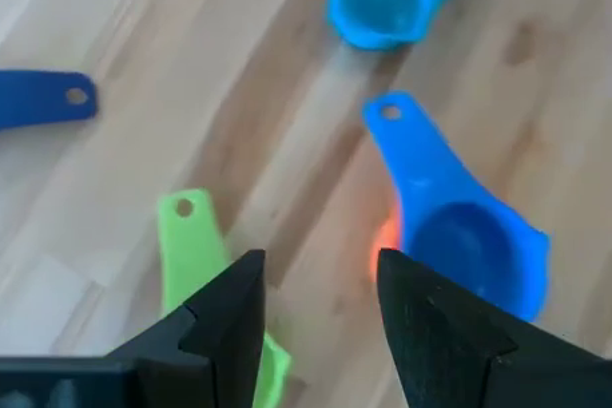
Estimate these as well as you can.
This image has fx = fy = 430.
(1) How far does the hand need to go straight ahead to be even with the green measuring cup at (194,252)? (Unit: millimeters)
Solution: 113 mm
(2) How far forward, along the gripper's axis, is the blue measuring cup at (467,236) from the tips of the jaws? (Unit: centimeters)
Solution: 12.8 cm
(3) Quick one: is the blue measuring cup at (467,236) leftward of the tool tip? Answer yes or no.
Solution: No
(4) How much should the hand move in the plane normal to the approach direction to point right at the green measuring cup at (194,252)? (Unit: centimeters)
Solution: 6.1 cm to the left, 5.4 cm down
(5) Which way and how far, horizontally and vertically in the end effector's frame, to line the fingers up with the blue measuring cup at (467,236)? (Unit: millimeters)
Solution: 92 mm to the right, 51 mm down
